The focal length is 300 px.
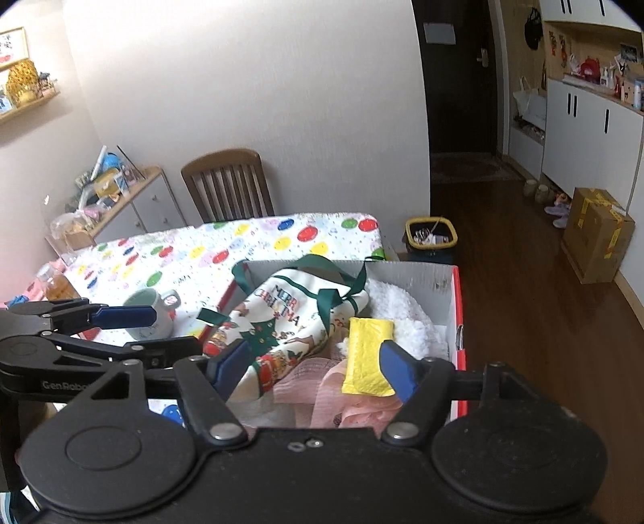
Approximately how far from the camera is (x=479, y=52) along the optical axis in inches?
70.52

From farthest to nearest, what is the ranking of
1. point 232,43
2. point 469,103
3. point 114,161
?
point 469,103, point 114,161, point 232,43

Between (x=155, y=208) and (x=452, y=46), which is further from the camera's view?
(x=452, y=46)

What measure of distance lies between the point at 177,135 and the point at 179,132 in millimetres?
20

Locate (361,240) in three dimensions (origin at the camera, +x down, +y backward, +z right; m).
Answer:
(-0.064, -0.550, 0.083)

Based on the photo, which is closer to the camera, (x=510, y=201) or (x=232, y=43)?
(x=232, y=43)

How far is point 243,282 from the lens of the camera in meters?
0.362

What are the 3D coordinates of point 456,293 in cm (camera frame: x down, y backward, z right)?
(1.8, -28.3, 14.3)

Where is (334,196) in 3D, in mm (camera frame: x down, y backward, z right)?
(-358, -1337, 82)

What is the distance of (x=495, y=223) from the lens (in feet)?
5.426

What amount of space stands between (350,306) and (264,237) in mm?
370

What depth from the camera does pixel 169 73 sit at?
0.976 m

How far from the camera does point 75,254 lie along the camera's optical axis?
2.711ft

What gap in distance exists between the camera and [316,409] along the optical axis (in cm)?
22.7

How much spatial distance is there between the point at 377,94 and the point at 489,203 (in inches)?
50.45

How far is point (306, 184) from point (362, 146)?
0.994 ft

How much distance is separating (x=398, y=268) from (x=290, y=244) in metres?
0.295

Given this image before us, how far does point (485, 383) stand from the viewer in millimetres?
81

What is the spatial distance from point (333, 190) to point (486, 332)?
920 millimetres

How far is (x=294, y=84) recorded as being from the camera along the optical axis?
40.08 inches

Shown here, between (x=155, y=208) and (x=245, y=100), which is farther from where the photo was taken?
(x=155, y=208)

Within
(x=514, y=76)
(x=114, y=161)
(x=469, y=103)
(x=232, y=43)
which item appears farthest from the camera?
(x=469, y=103)

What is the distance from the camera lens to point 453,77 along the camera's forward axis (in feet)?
6.575
